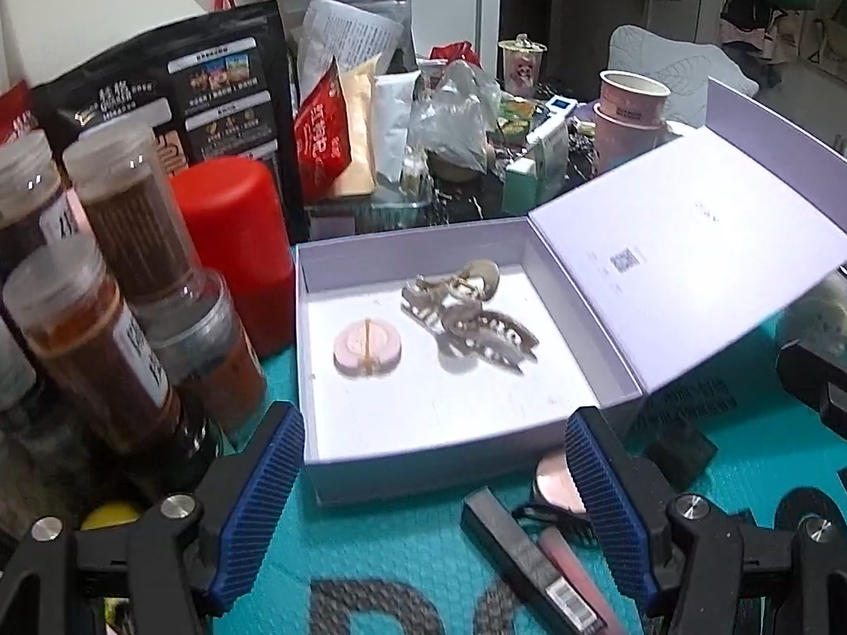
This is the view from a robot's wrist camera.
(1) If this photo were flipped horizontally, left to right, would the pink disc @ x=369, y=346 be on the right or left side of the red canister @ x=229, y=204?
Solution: left
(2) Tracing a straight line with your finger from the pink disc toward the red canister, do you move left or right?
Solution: left
